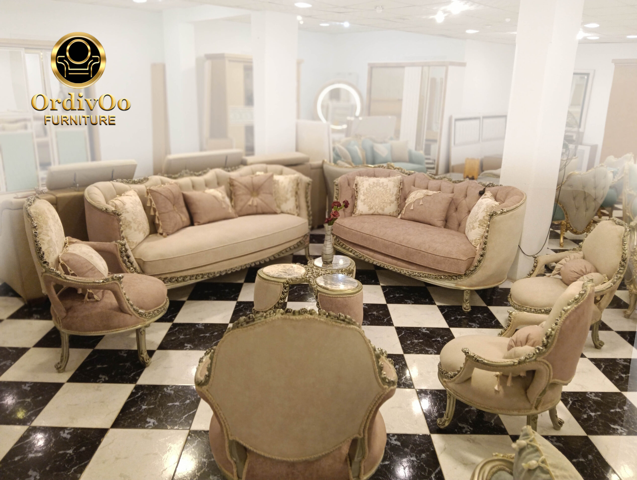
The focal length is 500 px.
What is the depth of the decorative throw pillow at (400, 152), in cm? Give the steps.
Edge pixels: (399, 140), (399, 161)
True size ≈ 37.2 cm
Size in the image = 161 − 140 = 21 px
Distance = focal length × true size / size in the image = 500 × 37.2 / 21 = 885.7 cm
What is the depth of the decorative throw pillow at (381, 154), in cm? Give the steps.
Edge pixels: (382, 143), (382, 163)
True size ≈ 36.1 cm
Size in the image = 163 − 143 = 20 px
Distance = focal length × true size / size in the image = 500 × 36.1 / 20 = 902.5 cm
